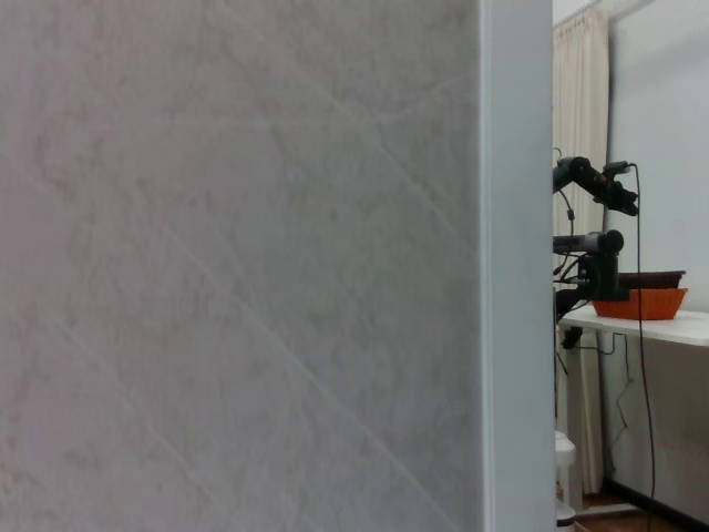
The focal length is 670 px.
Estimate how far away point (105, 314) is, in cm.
44.4
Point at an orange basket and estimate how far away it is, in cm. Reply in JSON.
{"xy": [653, 303], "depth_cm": 200.3}
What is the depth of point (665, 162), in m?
2.45
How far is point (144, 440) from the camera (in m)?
0.45
